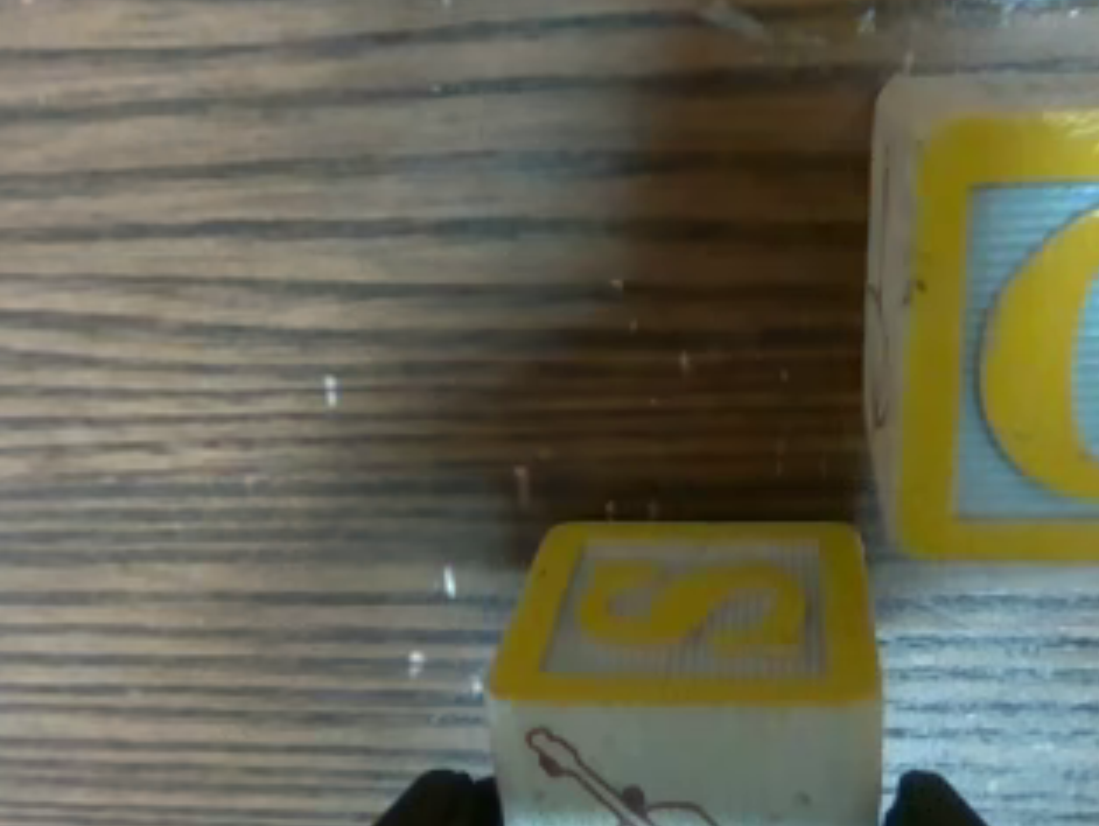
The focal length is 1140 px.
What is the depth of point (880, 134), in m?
0.093
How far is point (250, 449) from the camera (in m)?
0.114
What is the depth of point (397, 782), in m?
0.127
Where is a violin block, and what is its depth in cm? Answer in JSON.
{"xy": [687, 701], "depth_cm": 8.6}
